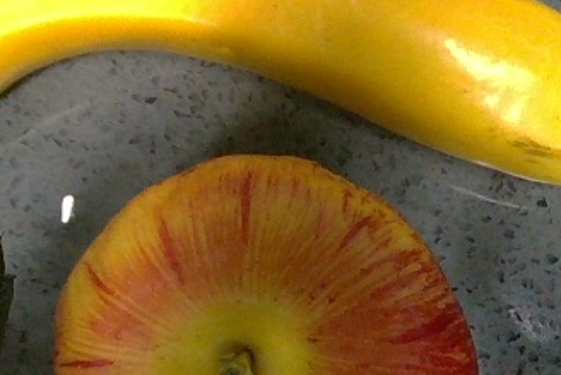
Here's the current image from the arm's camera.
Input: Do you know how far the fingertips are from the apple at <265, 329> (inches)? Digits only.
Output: 0.5
